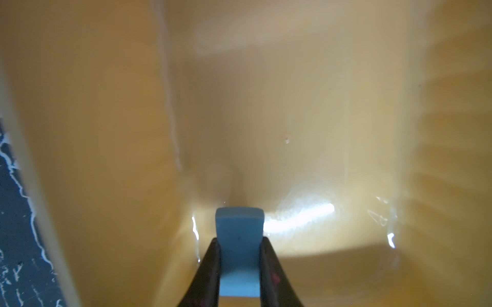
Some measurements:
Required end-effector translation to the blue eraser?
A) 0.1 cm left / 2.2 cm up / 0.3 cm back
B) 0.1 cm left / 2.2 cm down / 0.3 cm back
A

